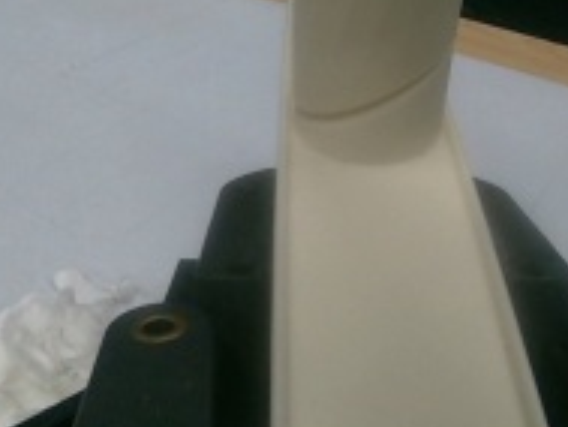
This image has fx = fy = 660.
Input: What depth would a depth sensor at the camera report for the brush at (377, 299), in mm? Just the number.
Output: 78
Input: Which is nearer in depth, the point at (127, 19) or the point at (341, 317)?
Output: point at (341, 317)
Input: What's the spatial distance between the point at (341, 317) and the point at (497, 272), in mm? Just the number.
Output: 21
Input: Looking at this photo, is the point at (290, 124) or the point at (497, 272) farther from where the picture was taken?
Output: point at (290, 124)
